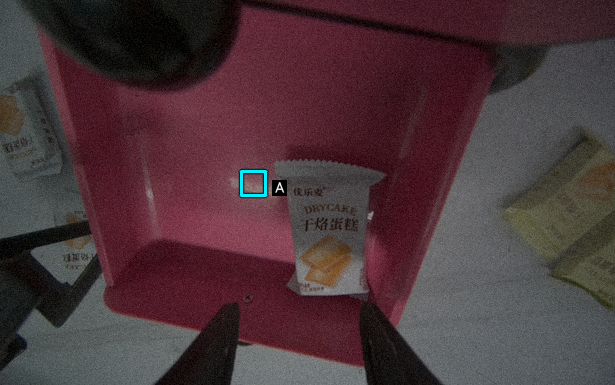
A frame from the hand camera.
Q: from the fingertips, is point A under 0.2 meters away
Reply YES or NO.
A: YES
